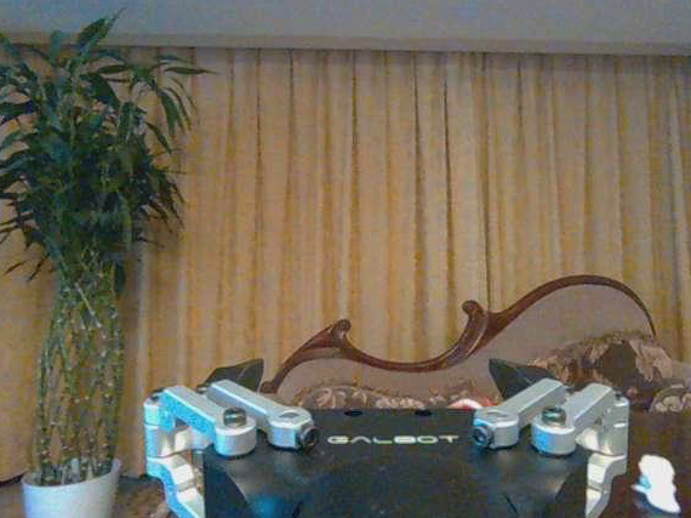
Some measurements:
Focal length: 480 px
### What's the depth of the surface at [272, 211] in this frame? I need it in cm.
259.1

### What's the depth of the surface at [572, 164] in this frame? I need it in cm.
265.9

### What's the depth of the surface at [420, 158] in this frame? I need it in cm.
261.1

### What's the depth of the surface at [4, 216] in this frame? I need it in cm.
246.4

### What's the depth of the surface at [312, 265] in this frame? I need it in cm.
255.4

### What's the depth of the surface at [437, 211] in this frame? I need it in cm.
257.2

